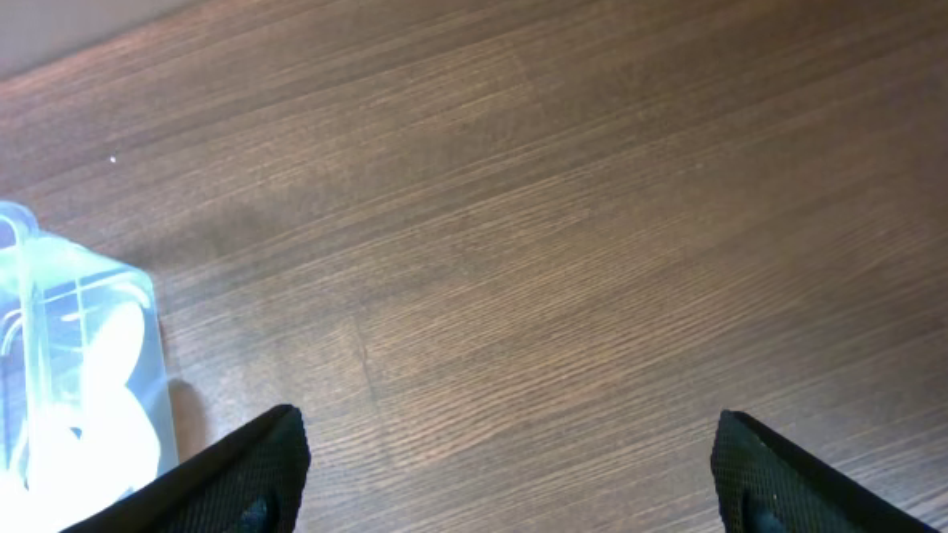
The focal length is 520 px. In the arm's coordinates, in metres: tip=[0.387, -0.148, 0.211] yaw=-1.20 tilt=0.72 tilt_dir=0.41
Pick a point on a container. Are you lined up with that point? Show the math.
Container: pixel (87, 431)
Going straight down, the gripper lands at: (523, 408)
Offset right in the image ≈ -0.261 m
Offset up in the image ≈ -0.015 m
Image right, in the arm's axes = (cos(yaw), sin(yaw)) = (cos(-1.20), sin(-1.20)) = (0.362, -0.932)
Image up, in the arm's axes = (-sin(yaw), cos(yaw)) = (0.932, 0.362)
Move = offset right × image right + offset up × image up = -0.261 × (0.362, -0.932) + (-0.015) × (0.932, 0.362) = (-0.108, 0.238) m
Target = tip + move = (0.387, -0.148) + (-0.108, 0.238) = (0.279, 0.090) m
Length of the move = √((-0.108)² + 0.238²) = 0.261 m
Lined up (within 0.02 m)? 0.261 ≥ 0.02, so no
